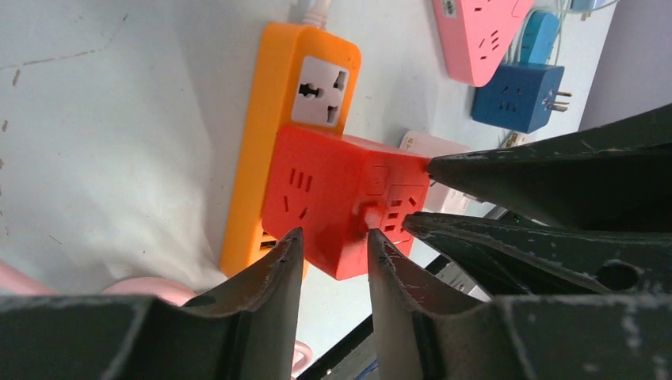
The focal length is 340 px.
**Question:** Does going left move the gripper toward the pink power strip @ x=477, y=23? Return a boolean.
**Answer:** False

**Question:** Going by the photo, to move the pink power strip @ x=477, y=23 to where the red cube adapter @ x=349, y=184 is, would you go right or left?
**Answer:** Left

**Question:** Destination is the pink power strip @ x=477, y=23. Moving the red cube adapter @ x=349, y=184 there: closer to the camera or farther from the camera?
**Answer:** Farther

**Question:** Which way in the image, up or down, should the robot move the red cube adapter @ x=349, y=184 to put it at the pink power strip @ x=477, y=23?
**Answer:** Up

